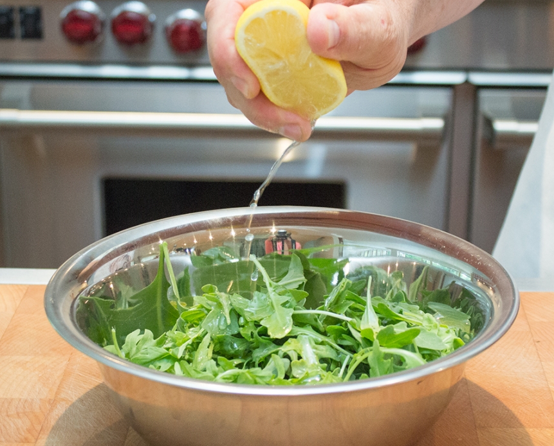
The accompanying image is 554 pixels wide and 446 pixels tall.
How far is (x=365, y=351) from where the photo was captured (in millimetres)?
588

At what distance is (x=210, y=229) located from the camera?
77 centimetres

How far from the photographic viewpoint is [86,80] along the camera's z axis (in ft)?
5.39

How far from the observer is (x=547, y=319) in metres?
0.83

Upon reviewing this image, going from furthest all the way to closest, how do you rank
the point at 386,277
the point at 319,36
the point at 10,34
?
the point at 10,34
the point at 386,277
the point at 319,36

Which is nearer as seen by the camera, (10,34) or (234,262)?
(234,262)

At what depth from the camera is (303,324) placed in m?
0.66

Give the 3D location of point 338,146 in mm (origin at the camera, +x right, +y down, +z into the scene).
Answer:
(130, -162, 1631)

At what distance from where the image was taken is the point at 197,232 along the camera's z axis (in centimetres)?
77

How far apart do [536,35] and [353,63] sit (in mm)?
952

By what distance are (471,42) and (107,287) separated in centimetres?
112

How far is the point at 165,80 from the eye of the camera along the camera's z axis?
1.63 metres

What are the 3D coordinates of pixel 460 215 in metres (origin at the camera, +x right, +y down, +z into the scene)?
(0.40, -0.02, 1.69)

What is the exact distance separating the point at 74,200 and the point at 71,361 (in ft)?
3.24

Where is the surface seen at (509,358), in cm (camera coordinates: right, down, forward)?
(23, 13, 76)

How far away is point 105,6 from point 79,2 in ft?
0.17

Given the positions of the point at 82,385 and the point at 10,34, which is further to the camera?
the point at 10,34

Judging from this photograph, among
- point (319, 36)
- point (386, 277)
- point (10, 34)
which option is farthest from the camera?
point (10, 34)

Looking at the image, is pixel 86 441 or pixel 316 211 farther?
pixel 316 211

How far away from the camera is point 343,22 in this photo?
0.65 meters

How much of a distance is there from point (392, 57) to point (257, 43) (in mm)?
179

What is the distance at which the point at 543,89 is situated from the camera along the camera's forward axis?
1.64 m

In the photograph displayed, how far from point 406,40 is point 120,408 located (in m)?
0.48
